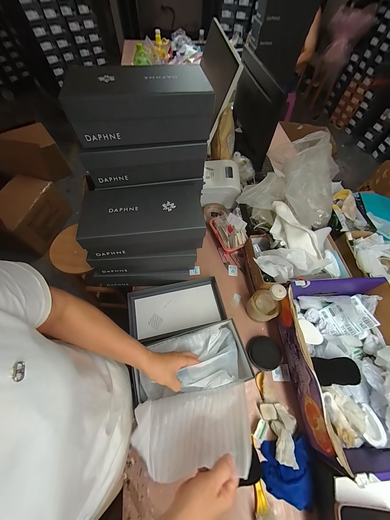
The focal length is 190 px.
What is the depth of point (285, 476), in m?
0.431
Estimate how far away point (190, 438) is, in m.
0.342
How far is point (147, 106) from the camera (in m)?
0.381
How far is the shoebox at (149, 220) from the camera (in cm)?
52.5
